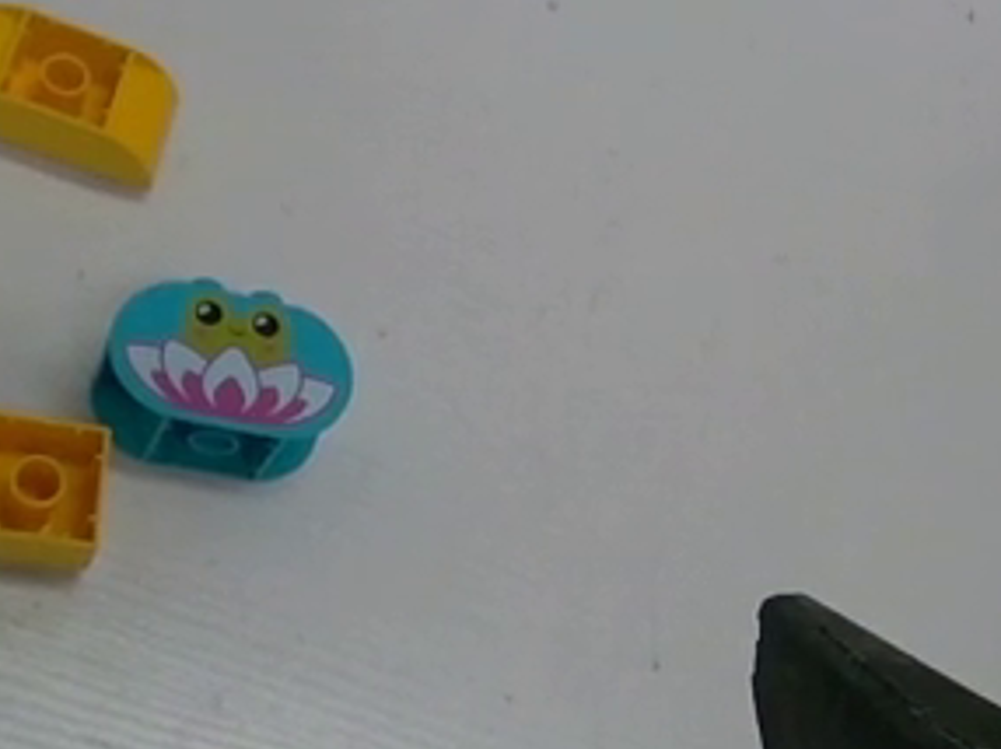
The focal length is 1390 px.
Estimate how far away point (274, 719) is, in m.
0.352
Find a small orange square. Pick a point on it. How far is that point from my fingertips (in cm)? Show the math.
Where the fingertips would meet: at (354, 633), depth ≈ 14.9 cm
Small orange square: at (40, 470), depth ≈ 33.6 cm
Forward = object depth - fingertip depth = 33.6 - 14.9 = 18.7 cm
Right of the fingertips ≈ -8.3 cm
Down from the fingertips ≈ -1.5 cm
Distance = √(forward² + right² + down²) = √(18.7² + (-8.3)² + (-1.5)²) = 20.5 cm
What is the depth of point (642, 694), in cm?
39.2
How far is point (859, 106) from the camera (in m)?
0.521
